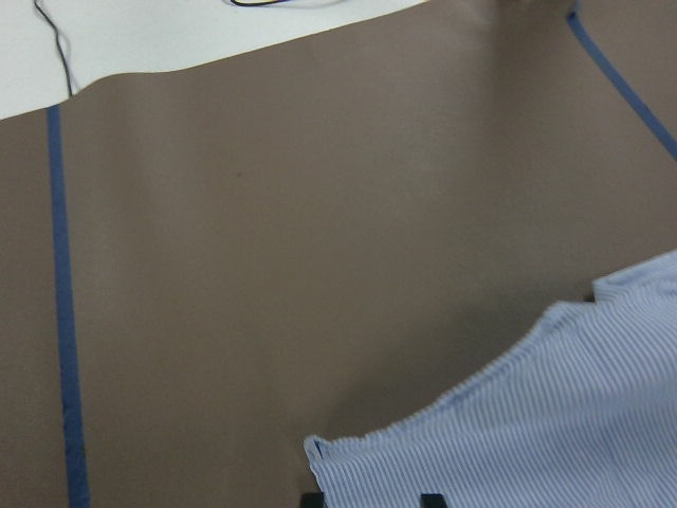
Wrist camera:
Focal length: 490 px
[request] Let me know the depth of the surface at (8, 243). [cm]
[reply] Around 31.7cm.
[request] In the actual world, the surface at (188, 262) is how far from the surface at (8, 243) (cm)?
[reply] Around 12.2cm.
[request] What is the distance between the surface at (168, 345) and the surface at (84, 50), measured point to point (cm)?
[reply] Around 44.3cm.
[request] What's the distance to the surface at (114, 293) from the camera position (cm)?
[reply] Around 29.6cm.
[request] From the camera's viewpoint, is the surface at (84, 50) closer in than the surface at (197, 174)? (Y/N)
[reply] N.
[request] From this vantage point, how far off is the surface at (142, 234) (cm)?
[reply] Around 31.5cm.
[request] How far is the surface at (188, 262) from where the picture was taken (cm)?
[reply] Around 30.3cm.
